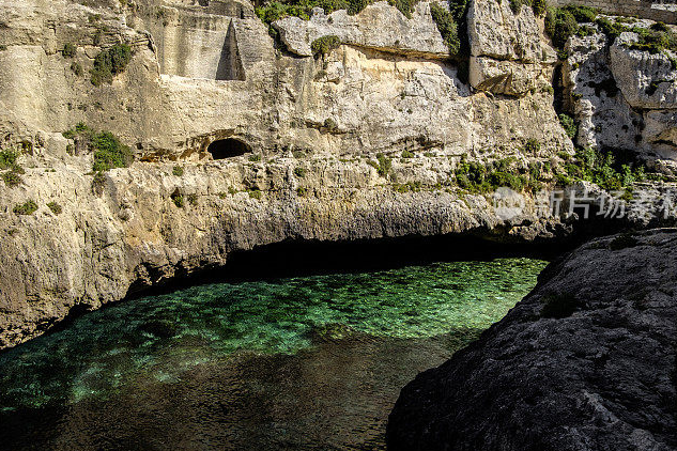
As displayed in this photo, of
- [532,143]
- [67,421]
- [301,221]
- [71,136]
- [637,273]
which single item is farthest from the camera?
[532,143]

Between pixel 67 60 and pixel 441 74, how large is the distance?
15.6m

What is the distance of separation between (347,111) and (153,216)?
8995 millimetres

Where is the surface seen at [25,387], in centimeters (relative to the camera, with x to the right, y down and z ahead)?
(-737, 381, 1232)

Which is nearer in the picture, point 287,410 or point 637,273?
point 637,273

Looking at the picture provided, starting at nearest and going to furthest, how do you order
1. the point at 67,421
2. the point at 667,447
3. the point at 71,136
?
the point at 667,447 → the point at 67,421 → the point at 71,136

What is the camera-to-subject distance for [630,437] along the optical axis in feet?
18.7

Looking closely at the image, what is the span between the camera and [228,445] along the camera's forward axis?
34.3 ft

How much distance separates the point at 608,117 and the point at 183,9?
21290mm

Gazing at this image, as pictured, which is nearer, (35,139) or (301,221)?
(35,139)

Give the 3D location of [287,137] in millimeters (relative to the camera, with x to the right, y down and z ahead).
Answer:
(-2007, -3435, 20663)

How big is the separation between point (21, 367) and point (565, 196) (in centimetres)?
2320

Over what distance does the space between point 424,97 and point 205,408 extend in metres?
16.7

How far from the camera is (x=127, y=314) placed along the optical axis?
54.9ft

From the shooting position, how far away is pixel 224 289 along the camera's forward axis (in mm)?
19778

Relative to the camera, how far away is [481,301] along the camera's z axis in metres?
19.0

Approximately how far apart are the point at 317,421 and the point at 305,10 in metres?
16.2

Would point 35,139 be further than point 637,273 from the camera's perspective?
Yes

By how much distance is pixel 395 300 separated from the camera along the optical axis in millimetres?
18986

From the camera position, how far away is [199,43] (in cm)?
1975

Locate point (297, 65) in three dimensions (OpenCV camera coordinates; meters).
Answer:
(-1.59, -6.23, 20.61)

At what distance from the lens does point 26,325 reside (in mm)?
13730

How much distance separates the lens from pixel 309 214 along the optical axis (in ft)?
67.4
